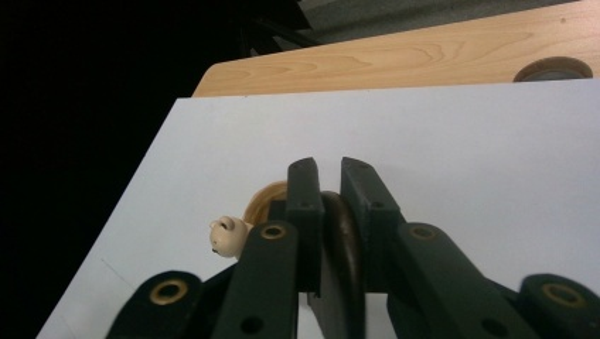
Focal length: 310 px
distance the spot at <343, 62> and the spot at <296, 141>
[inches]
5.2 inches
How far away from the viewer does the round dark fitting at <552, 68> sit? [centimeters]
25.0 centimeters
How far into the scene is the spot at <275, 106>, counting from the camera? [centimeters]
39.9 centimeters
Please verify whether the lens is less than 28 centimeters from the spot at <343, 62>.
No
